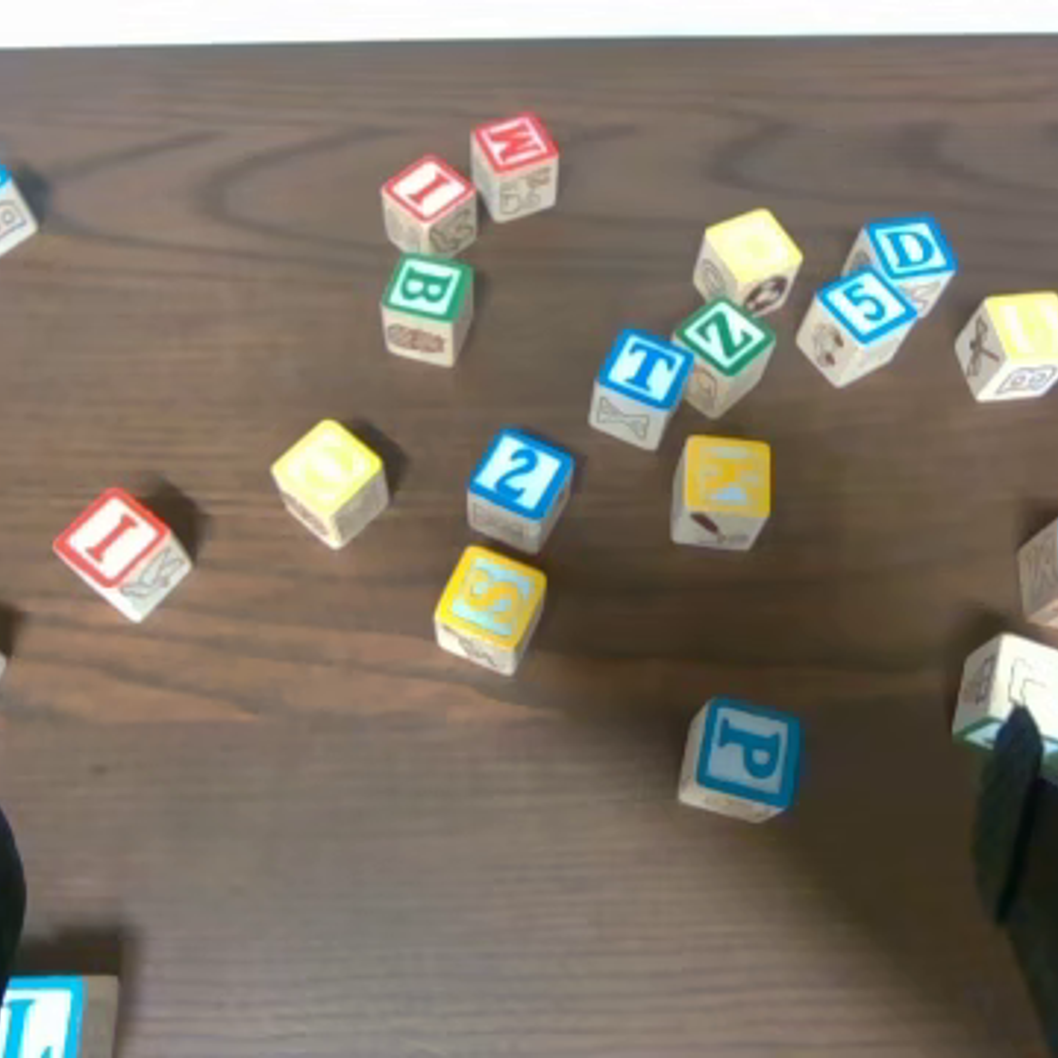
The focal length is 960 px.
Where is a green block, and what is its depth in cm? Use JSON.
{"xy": [430, 280], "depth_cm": 38.0}
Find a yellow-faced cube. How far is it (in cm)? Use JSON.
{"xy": [489, 603], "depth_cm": 32.0}
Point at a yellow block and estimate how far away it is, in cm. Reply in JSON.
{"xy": [327, 468], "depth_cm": 34.3}
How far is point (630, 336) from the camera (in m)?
0.368
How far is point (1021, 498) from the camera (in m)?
0.372
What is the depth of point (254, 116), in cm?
46.5
